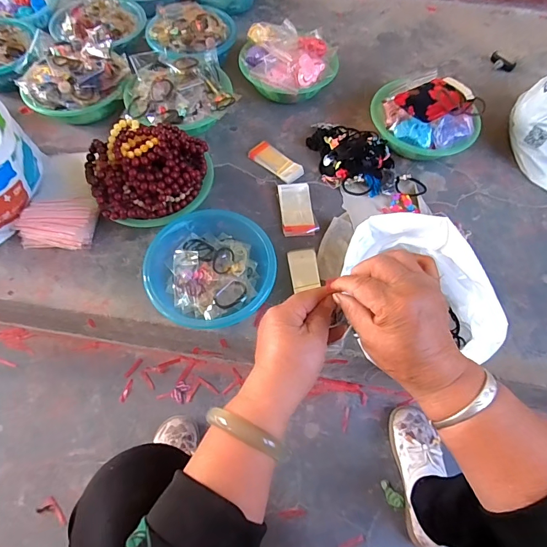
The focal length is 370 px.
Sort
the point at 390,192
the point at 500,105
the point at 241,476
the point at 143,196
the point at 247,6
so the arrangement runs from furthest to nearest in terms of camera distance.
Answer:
1. the point at 247,6
2. the point at 500,105
3. the point at 390,192
4. the point at 143,196
5. the point at 241,476

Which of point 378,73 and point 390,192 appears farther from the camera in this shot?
point 378,73

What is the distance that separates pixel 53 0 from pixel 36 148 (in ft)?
1.949

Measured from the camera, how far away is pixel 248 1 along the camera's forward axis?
111.1 cm

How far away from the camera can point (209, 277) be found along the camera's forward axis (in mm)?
675

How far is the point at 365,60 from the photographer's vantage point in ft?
3.480

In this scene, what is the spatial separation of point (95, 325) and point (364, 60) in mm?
988

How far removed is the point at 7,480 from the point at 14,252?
1.439 feet

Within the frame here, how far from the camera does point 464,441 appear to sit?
28.7 cm

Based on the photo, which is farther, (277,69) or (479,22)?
(479,22)

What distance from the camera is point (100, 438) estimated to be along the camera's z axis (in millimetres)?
757

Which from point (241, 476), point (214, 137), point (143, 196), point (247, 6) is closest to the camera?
point (241, 476)

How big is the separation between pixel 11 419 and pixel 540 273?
1121mm

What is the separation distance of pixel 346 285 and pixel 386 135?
62.6 centimetres

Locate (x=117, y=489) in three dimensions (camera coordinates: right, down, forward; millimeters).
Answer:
(-134, 185, 320)

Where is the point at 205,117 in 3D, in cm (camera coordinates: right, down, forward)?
(-15.3, -35.1, 83.7)

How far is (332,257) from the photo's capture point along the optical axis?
29.71 inches

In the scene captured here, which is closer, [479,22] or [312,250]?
[312,250]

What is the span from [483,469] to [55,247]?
0.759m

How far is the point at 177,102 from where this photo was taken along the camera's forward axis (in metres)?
0.812

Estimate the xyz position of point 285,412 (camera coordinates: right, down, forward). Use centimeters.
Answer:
(0.9, 11.0, 29.6)

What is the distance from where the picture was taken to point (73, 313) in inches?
27.37

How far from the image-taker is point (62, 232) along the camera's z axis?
0.705 meters
